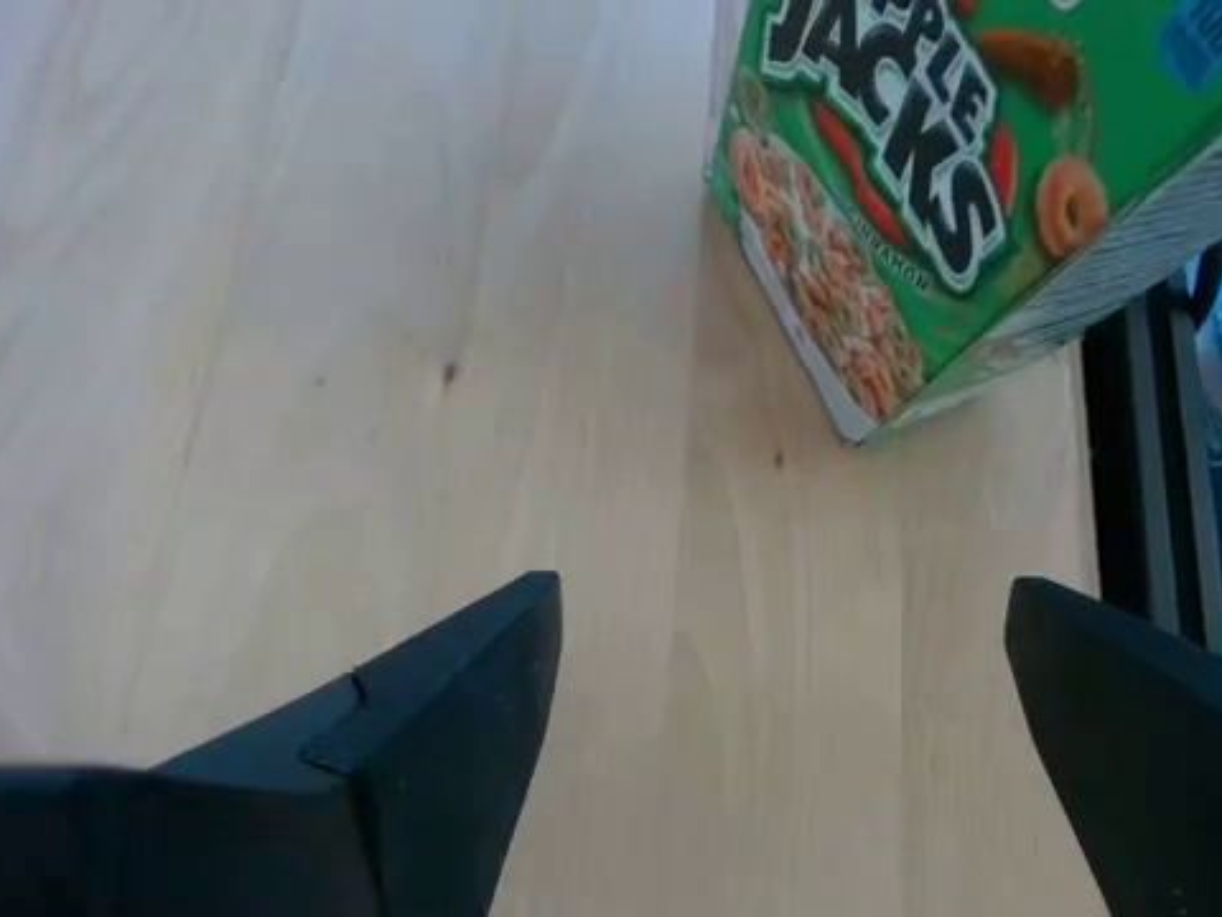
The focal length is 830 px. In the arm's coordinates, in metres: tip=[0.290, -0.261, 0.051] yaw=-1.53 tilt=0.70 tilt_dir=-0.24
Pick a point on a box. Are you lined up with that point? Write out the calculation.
Box: pixel (989, 154)
Spot straight below the gripper: (693, 652)
Error right in the image ≈ 0.019 m
Error up in the image ≈ 0.053 m
Image right, in the arm's axes = (cos(yaw), sin(yaw)) = (cos(-1.53), sin(-1.53)) = (0.041, -0.999)
Image up, in the arm's axes = (-sin(yaw), cos(yaw)) = (0.999, 0.041)
Move = error right × image right + error up × image up = 0.019 × (0.041, -0.999) + 0.053 × (0.999, 0.041) = (0.054, -0.017) m
Goal = tip + move = (0.290, -0.261) + (0.054, -0.017) = (0.344, -0.278) m
Length of the move = √(0.054² + (-0.017)²) = 0.057 m
Lined up (within 0.02 m)? 0.057 ≥ 0.02, so no
